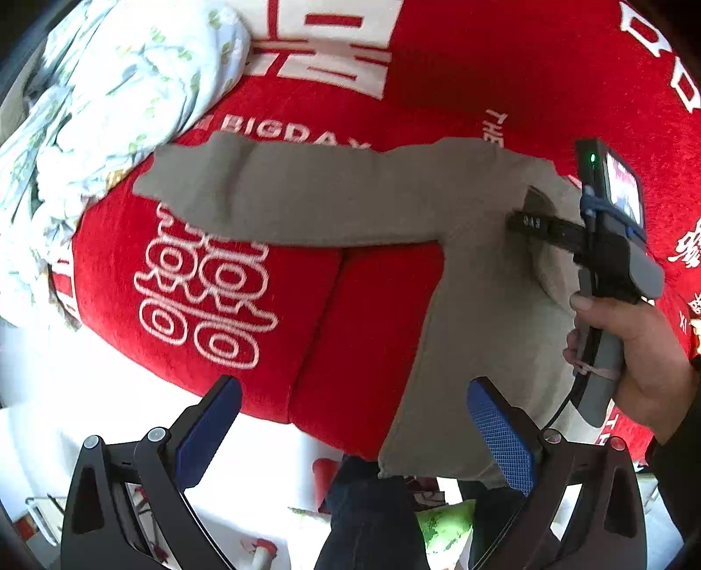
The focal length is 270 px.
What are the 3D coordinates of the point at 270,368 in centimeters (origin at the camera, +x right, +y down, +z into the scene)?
(-8.9, 7.5, 27.8)

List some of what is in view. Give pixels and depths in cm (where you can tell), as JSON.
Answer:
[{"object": "crumpled floral cloth", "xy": [109, 101]}, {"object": "red blanket", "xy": [504, 79]}, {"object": "grey knit sweater", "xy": [473, 280], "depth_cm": 26.8}]

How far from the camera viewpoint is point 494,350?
26.3cm

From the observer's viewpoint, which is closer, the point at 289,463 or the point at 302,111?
the point at 302,111

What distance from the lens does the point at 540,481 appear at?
0.047 meters

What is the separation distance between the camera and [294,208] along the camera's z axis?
0.898 ft

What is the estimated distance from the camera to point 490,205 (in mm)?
280

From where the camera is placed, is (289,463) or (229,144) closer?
(229,144)

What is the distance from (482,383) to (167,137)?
39.7 cm

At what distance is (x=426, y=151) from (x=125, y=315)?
0.440m

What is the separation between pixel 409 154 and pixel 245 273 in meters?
0.242

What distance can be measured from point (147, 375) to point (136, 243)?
714mm

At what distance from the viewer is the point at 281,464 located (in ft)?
2.317

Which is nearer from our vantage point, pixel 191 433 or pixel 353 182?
pixel 191 433

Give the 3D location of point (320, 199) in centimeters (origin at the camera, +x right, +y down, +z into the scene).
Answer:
(-3.5, -10.7, 27.9)

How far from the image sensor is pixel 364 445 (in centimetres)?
29.3

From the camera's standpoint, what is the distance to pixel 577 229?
142 mm

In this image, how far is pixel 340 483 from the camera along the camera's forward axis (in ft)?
1.598
